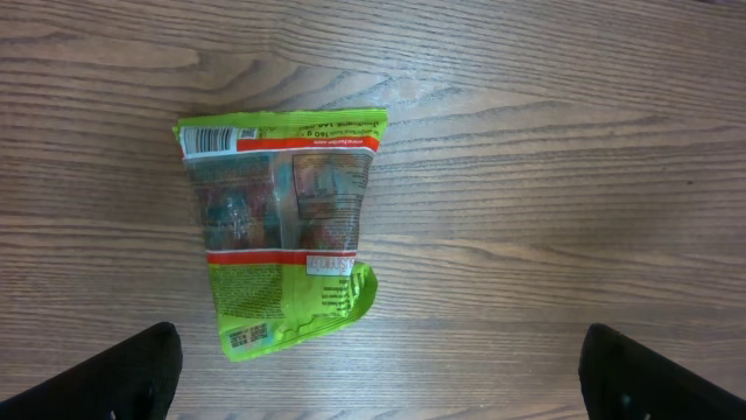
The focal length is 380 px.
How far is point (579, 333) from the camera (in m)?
0.357
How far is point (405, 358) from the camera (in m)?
0.333
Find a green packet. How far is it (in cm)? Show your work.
Pixel: (286, 222)
Edge pixels: (279, 112), (302, 340)
Size in pixels = √((302 − 279)² + (340 − 112)²) = 229 px
Actual size ≈ 16.0 cm
Depth = focal length × actual size / size in pixels = 380 × 16.0 / 229 = 26.6 cm
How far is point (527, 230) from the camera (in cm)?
32.3
